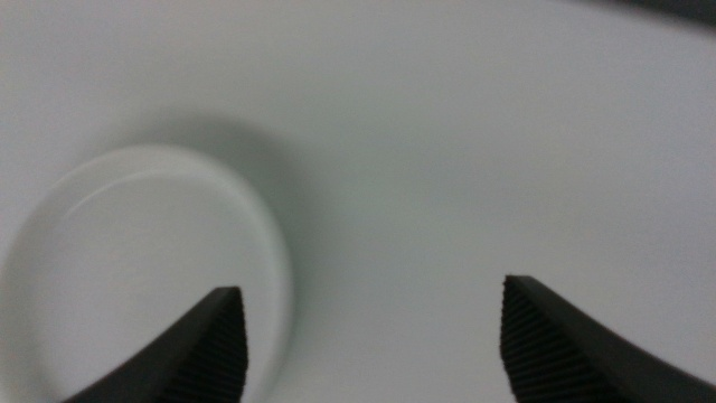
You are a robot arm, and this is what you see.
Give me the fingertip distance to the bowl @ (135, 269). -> Measured at the fingertips, my distance to the bowl @ (135, 269) is 243mm.
